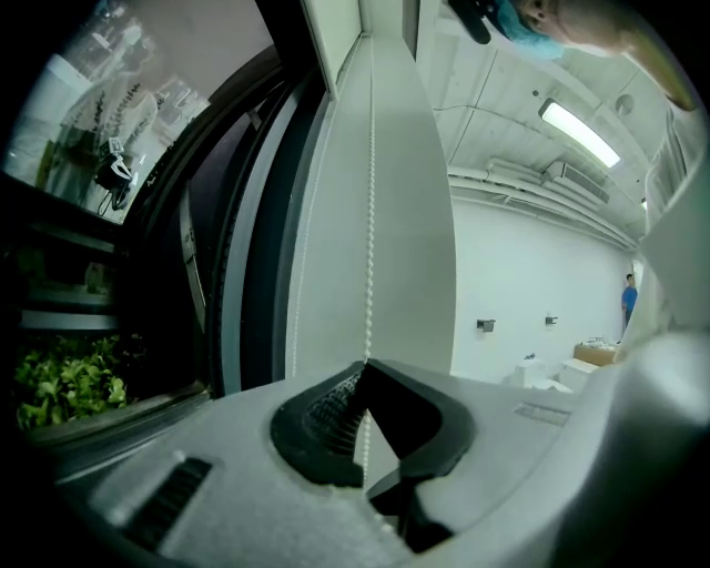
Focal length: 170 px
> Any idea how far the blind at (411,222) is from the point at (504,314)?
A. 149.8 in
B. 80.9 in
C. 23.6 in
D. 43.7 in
B
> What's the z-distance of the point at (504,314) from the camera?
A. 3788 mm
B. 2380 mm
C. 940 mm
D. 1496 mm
D
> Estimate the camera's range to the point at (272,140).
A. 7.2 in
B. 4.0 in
A
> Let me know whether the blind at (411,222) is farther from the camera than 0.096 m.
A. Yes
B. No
A
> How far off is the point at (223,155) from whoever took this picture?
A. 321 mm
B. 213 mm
B
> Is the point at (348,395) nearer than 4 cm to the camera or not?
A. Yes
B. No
B
